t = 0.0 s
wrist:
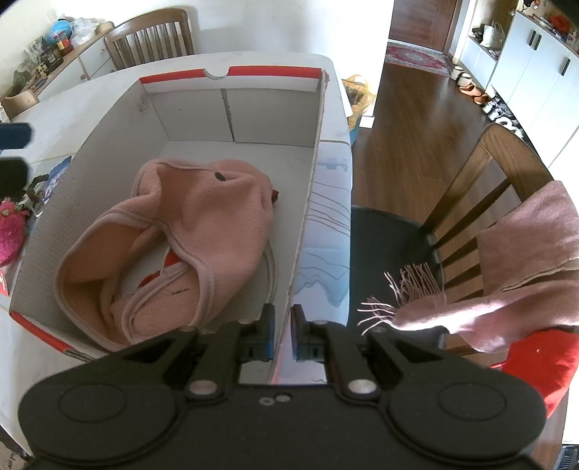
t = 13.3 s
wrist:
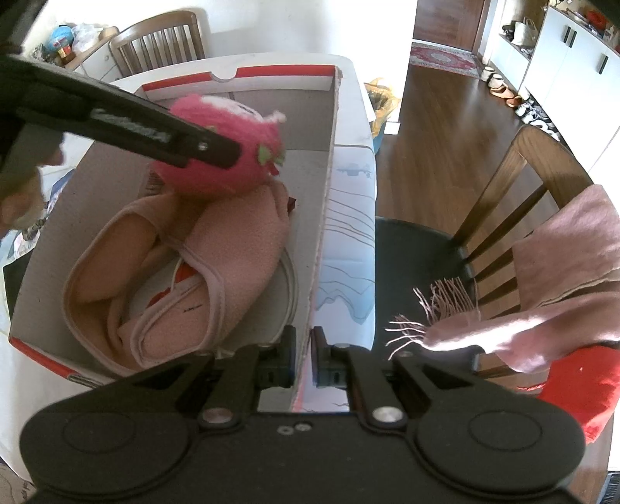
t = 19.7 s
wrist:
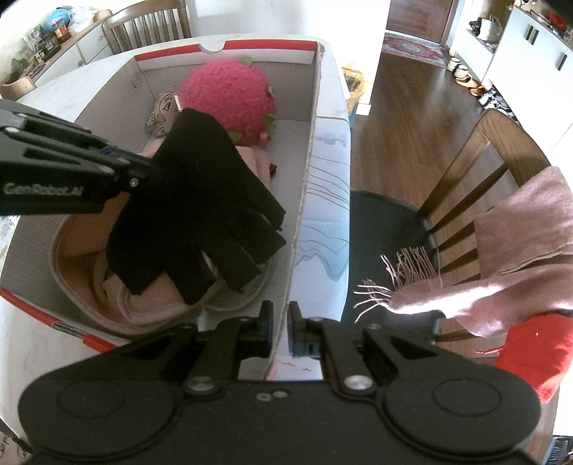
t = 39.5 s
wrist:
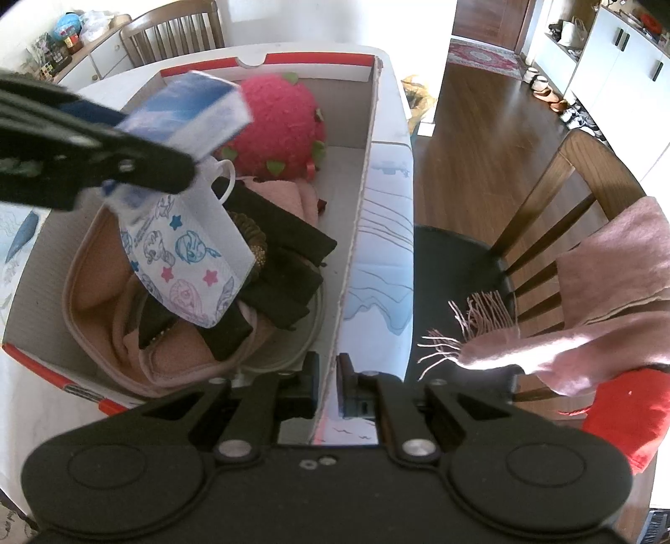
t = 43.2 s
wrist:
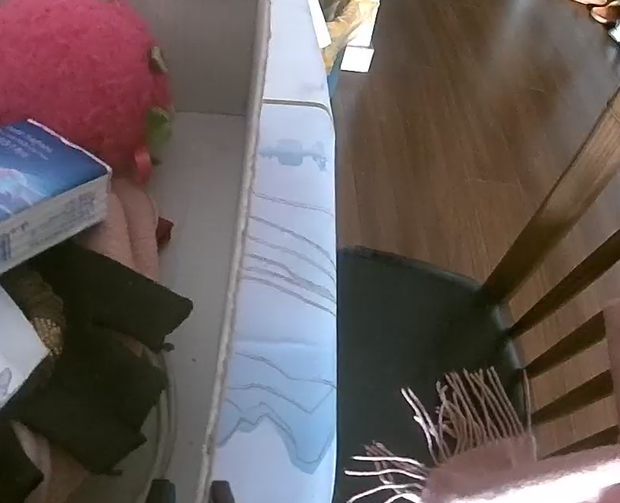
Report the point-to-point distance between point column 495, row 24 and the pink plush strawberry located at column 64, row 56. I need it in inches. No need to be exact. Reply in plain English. I get 75 in.
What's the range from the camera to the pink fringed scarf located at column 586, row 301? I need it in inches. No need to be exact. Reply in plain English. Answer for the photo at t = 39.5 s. 13 in from the camera.
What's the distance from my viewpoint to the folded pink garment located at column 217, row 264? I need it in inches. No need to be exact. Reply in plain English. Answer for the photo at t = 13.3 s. That's 7 in.
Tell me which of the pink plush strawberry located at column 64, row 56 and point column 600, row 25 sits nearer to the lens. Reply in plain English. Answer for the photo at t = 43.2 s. The nearer one is the pink plush strawberry located at column 64, row 56.
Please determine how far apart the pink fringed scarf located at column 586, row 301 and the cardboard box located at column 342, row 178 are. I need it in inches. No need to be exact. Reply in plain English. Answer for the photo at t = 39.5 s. 15 in
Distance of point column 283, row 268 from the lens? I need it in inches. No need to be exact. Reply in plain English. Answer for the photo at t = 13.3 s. 10 in.
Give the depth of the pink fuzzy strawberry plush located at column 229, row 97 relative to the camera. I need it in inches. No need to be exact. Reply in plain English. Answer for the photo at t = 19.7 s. Its depth is about 8 in.
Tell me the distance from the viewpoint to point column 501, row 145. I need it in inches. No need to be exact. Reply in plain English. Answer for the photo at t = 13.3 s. Looks like 53 in.
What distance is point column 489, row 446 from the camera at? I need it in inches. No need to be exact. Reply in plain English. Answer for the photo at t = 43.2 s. Estimated at 21 in.
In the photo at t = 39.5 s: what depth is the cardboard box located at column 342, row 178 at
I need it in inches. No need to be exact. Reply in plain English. It's roughly 11 in from the lens.
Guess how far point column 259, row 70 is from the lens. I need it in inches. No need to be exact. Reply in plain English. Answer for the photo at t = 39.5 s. Roughly 9 in from the viewpoint.
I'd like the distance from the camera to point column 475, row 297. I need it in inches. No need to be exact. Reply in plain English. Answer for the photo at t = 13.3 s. Somewhere near 21 in.
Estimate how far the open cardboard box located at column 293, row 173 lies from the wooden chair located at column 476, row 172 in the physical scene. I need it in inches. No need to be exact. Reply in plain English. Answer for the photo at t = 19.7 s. It's about 59 in.
